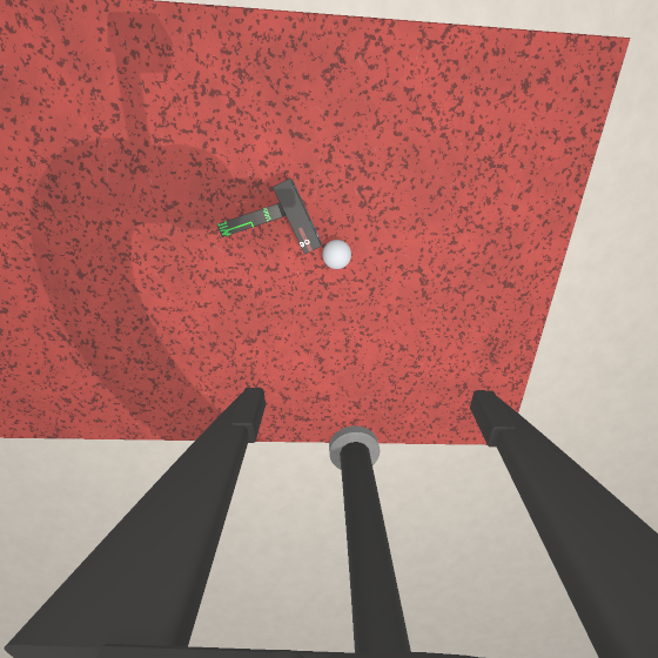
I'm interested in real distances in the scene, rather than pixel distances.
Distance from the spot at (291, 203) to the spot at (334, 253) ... 8.2 cm
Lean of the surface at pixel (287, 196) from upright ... 90 degrees
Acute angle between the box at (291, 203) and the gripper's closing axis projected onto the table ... 66 degrees
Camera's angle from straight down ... 21 degrees
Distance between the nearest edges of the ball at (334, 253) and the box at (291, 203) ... 0.7 cm
